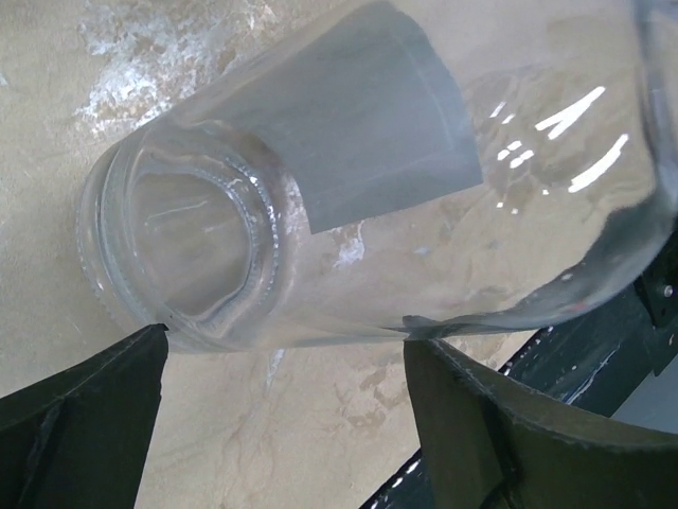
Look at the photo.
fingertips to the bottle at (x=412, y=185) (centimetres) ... 14.7
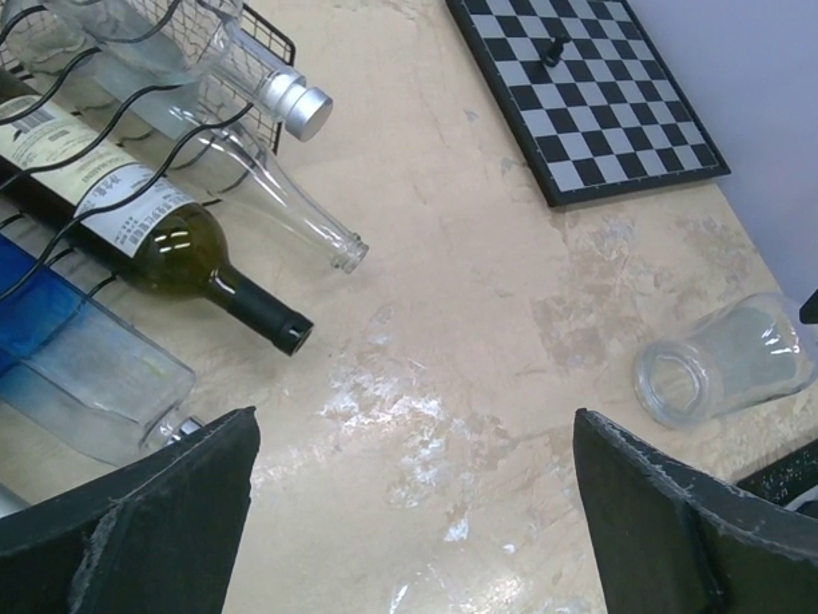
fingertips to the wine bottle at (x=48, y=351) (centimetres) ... 28.4
